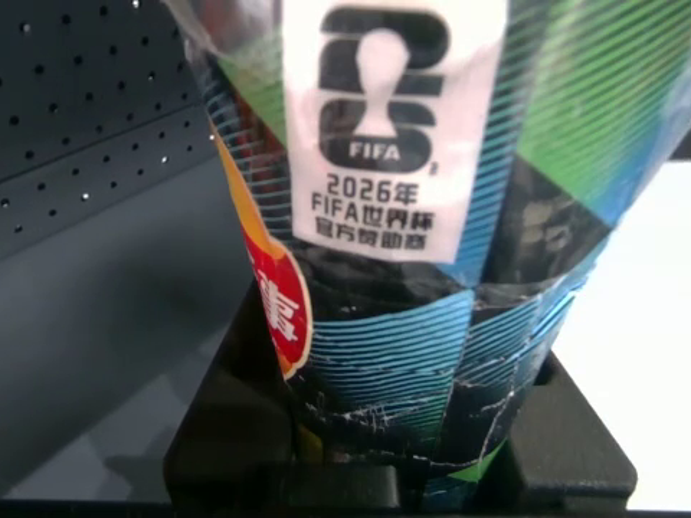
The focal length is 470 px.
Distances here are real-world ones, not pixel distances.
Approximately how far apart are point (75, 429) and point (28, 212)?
161 millimetres

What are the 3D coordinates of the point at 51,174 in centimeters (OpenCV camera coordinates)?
(-20.4, -5.8, 31.9)

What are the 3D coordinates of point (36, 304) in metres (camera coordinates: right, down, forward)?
(-0.199, 0.029, 0.296)

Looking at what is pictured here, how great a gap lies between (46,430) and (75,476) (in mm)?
32

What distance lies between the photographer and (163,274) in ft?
1.089

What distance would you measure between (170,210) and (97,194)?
5.5 centimetres

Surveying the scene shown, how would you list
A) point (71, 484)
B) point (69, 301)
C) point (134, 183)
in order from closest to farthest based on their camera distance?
point (71, 484) < point (69, 301) < point (134, 183)

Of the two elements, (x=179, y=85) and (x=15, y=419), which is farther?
(x=179, y=85)

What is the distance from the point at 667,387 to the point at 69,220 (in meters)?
0.490

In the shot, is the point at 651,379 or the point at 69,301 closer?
the point at 69,301

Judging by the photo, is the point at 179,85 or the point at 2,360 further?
the point at 179,85

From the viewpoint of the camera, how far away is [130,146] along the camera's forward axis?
0.360m

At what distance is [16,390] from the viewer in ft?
0.834

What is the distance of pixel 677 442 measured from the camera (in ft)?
1.189

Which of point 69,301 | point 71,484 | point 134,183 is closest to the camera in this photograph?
point 71,484

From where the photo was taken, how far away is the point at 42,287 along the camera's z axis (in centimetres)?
30.6

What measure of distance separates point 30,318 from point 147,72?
19.1 centimetres

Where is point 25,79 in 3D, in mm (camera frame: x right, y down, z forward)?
(-193, -108, 278)

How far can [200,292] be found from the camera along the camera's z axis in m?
0.326

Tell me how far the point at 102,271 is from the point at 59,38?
0.150 meters

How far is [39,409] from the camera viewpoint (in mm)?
250

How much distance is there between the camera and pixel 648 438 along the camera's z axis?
1.179ft

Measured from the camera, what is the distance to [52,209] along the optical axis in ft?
1.090
